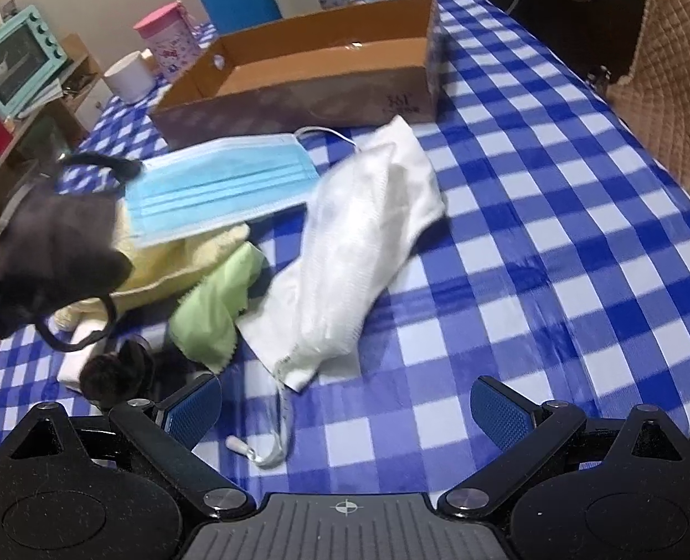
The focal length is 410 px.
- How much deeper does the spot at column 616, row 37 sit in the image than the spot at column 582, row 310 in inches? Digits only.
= 55.3
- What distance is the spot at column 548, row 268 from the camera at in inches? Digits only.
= 10.4
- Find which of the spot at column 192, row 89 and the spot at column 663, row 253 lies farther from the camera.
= spot at column 192, row 89
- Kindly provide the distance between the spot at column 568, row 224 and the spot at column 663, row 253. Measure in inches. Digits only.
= 3.2
